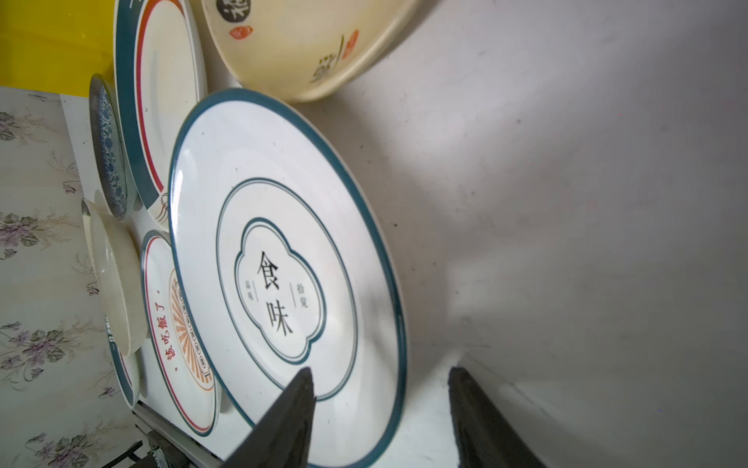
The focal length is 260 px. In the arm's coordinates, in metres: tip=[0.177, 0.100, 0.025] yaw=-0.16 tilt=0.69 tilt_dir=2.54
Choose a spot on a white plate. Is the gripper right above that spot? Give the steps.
White plate: at (185, 367)
Going straight down, the gripper lands at: (397, 360)
Offset right in the picture ≈ -0.259 m
Offset up in the picture ≈ -0.116 m
Picture right, in the arm's axes = (cos(yaw), sin(yaw)) = (cos(-0.16), sin(-0.16)) = (0.987, -0.159)
Picture up, in the arm's axes = (-sin(yaw), cos(yaw)) = (0.159, 0.987)
Move = offset right * picture right + offset up * picture up = -0.259 * (0.987, -0.159) + (-0.116) * (0.159, 0.987) = (-0.274, -0.073) m
Target = tip + move = (0.177, 0.100) + (-0.274, -0.073) = (-0.097, 0.027) m
Distance to move = sqrt((-0.274)^2 + (-0.073)^2) = 0.284 m
Lined up (within 0.02 m)? 0.284 >= 0.02, so no
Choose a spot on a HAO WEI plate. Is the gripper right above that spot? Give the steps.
HAO WEI plate: at (286, 272)
Going straight down, the gripper lands at: (397, 360)
Offset right in the picture ≈ -0.070 m
Offset up in the picture ≈ 0.021 m
Picture right, in the arm's axes = (cos(yaw), sin(yaw)) = (cos(-0.16), sin(-0.16)) = (0.987, -0.159)
Picture up, in the arm's axes = (-sin(yaw), cos(yaw)) = (0.159, 0.987)
Move = offset right * picture right + offset up * picture up = -0.070 * (0.987, -0.159) + 0.021 * (0.159, 0.987) = (-0.066, 0.032) m
Target = tip + move = (0.177, 0.100) + (-0.066, 0.032) = (0.111, 0.132) m
Distance to move = sqrt((-0.066)^2 + 0.032^2) = 0.073 m
Lined up (within 0.02 m)? 0.073 >= 0.02, so no
